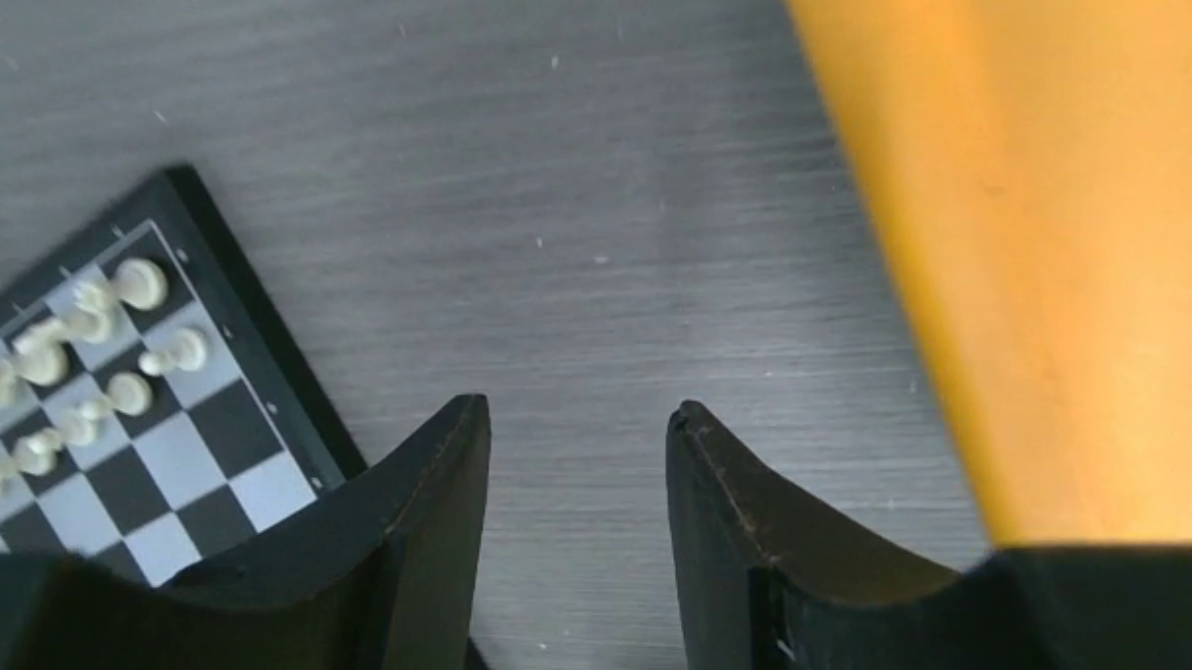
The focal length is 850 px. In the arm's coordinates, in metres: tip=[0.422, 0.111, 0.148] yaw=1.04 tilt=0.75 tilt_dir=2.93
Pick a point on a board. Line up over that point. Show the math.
Board: at (189, 454)
Going straight down, the gripper lands at: (692, 296)
Gap right in the picture ≈ -0.190 m
Gap up in the picture ≈ -0.067 m
Picture right, in the arm's axes = (cos(yaw), sin(yaw)) = (cos(1.04), sin(1.04)) = (0.506, 0.862)
Picture up, in the arm's axes = (-sin(yaw), cos(yaw)) = (-0.862, 0.506)
Move = gap right × picture right + gap up × picture up = -0.190 × (0.506, 0.862) + (-0.067) × (-0.862, 0.506) = (-0.038, -0.198) m
New position = tip + move = (0.422, 0.111) + (-0.038, -0.198) = (0.384, -0.087) m
Length of the move = √((-0.038)² + (-0.198)²) = 0.202 m
Lined up to begin with (within 0.02 m)? 0.202 ≥ 0.02, so no
